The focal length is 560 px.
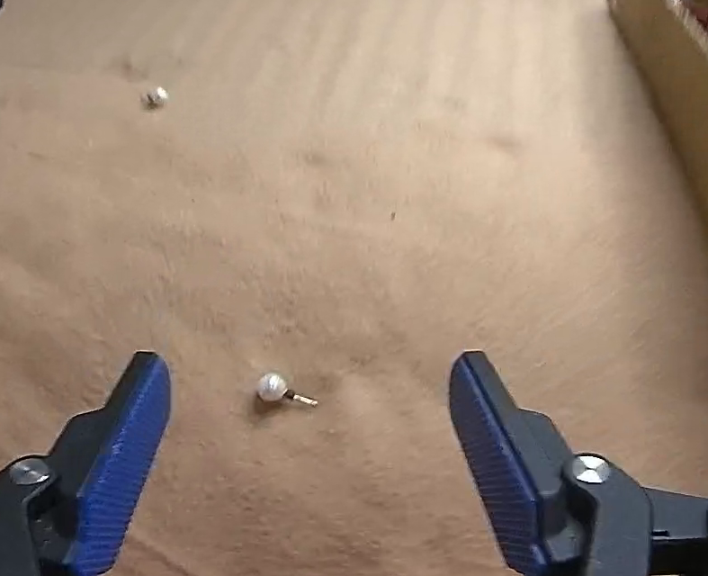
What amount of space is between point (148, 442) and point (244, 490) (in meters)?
0.073

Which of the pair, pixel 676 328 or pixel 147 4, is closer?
pixel 676 328

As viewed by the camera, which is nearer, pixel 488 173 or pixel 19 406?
pixel 19 406

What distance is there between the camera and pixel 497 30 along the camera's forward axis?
272mm

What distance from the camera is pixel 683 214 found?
0.203m

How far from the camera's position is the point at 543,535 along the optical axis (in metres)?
0.069

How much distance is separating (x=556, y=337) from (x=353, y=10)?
0.215m

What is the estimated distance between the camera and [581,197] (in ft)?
0.691

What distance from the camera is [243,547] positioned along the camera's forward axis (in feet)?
0.505

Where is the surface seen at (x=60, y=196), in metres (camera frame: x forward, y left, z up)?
(0.227, 0.134, 0.039)

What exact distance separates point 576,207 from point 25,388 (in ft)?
0.739

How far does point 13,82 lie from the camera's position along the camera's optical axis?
10.92 inches

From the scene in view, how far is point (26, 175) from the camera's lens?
9.25 inches

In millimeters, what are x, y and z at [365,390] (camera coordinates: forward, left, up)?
(177, -4, -33)

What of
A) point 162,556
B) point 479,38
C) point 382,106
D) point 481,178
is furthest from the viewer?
point 479,38

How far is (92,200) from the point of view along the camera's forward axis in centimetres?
22.4

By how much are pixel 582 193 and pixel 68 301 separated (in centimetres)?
21.1

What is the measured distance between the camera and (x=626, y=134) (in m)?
0.227

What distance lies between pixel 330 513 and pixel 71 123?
0.743ft

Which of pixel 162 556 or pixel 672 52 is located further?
pixel 672 52

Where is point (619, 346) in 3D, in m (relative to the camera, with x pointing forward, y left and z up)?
(0.178, -0.093, -0.023)

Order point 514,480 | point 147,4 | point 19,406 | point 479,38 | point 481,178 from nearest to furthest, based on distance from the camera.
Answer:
1. point 514,480
2. point 19,406
3. point 481,178
4. point 479,38
5. point 147,4

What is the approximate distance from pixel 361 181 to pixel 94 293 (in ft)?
0.380
